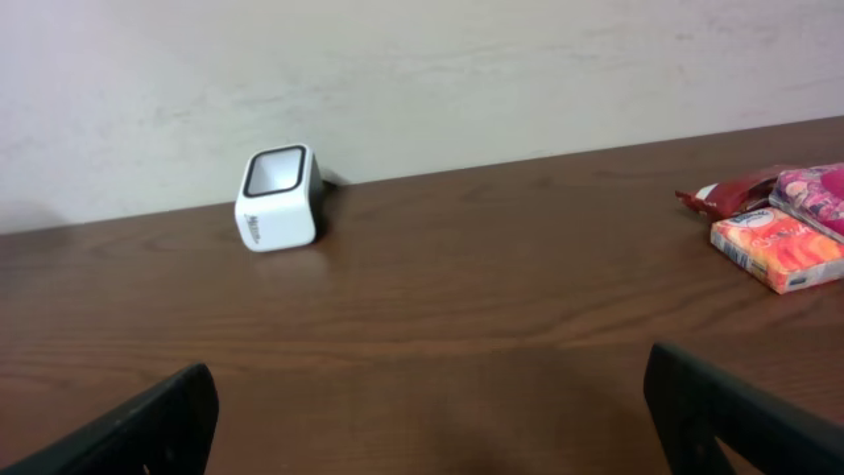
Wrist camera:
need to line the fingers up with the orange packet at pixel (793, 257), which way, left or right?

right

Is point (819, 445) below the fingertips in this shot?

yes

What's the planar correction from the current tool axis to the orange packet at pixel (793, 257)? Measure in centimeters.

right 27.5cm and down 7.3cm

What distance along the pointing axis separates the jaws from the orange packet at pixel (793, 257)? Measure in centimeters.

about 20.7cm

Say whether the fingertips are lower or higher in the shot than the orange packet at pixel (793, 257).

lower

